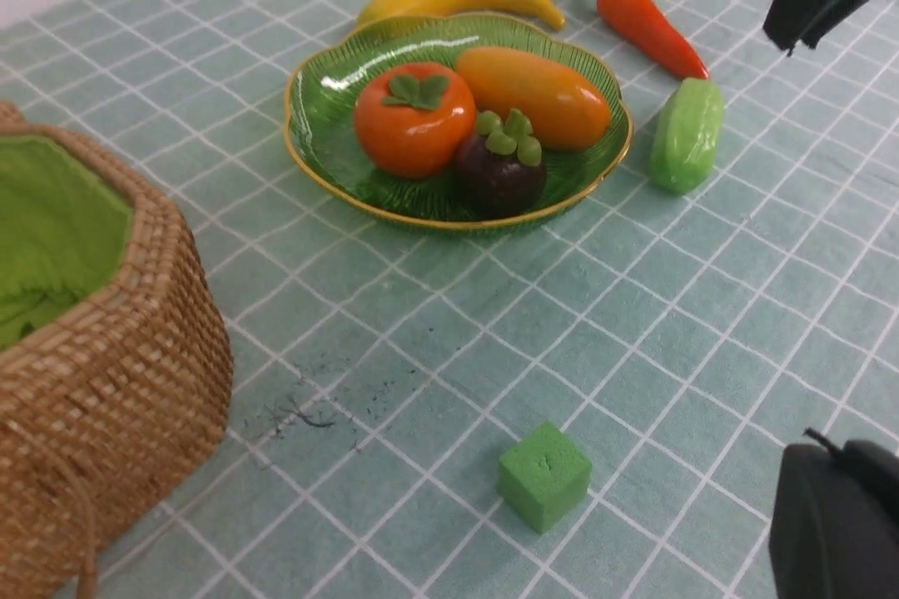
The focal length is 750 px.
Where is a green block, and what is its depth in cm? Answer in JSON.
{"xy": [545, 468], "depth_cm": 37.5}
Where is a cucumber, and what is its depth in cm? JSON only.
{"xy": [693, 111], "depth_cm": 58.9}
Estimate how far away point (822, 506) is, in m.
0.093
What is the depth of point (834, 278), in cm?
54.2
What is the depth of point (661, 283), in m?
0.525
